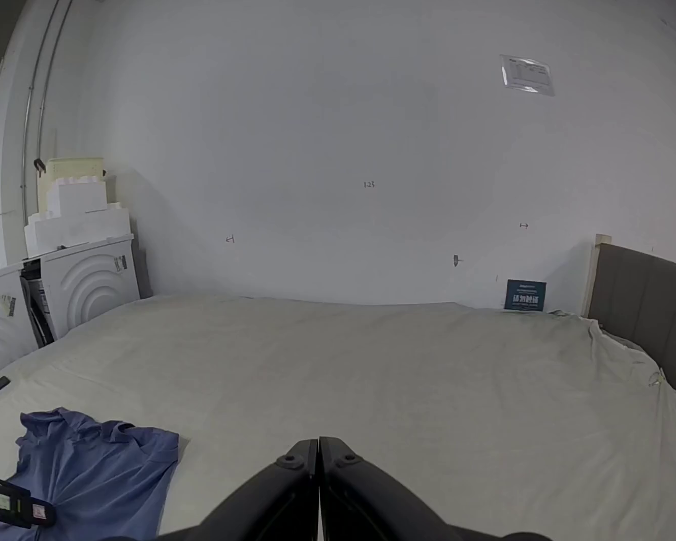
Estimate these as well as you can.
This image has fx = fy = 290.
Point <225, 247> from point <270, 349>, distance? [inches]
~30.0 in
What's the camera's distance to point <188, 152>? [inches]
~49.6 in
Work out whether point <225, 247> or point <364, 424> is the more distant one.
Point <225, 247>
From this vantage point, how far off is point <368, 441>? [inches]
~15.5 in
